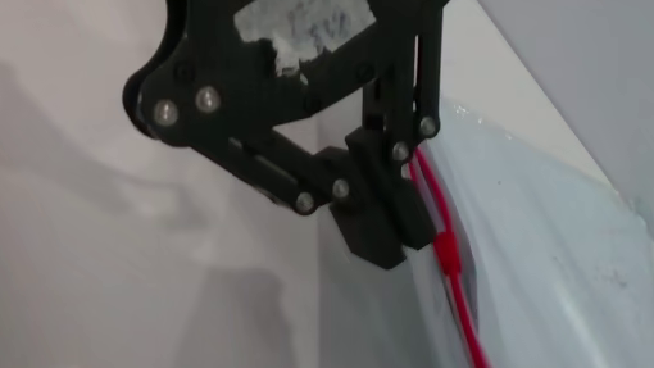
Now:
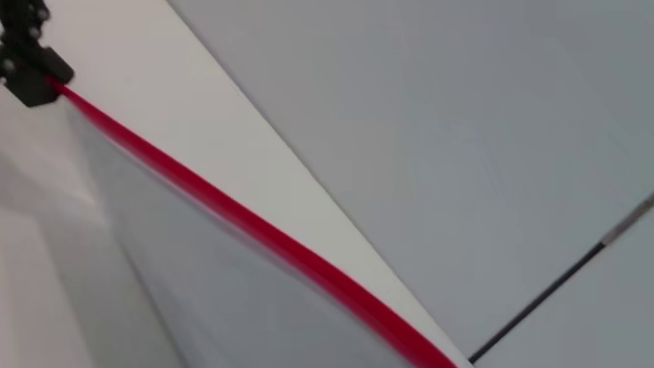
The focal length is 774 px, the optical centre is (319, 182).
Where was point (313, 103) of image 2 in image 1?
[569, 32]
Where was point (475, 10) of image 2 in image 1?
out of view
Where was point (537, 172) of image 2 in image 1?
out of view
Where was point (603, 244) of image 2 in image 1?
out of view
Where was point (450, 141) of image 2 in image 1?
out of view
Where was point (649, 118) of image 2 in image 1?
out of view
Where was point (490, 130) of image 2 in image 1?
out of view
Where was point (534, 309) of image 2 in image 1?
out of view
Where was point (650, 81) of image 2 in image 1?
out of view
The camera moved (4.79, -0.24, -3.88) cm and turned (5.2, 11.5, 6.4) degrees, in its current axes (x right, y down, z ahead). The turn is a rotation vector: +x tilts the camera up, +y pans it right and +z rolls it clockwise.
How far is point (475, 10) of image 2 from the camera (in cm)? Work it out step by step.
In image 1: out of view, so can't triangulate
Estimated depth ~ 43.8 cm
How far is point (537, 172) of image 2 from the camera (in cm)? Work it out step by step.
In image 1: out of view, so can't triangulate
Estimated depth ~ 42.7 cm
